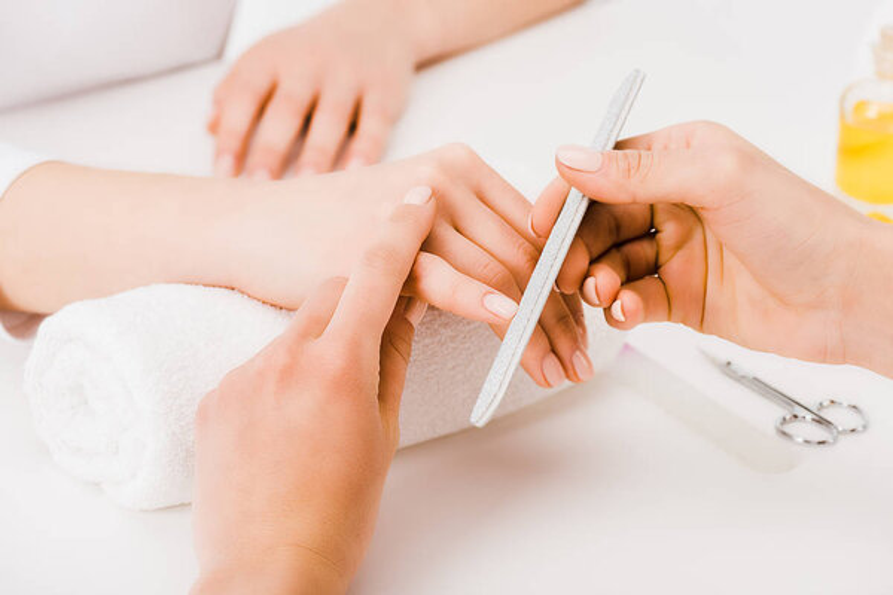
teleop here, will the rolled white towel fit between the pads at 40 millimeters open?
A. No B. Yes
A. No
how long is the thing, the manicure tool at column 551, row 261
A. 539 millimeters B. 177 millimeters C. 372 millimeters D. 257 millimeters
B. 177 millimeters
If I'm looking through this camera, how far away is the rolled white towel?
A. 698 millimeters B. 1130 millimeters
A. 698 millimeters
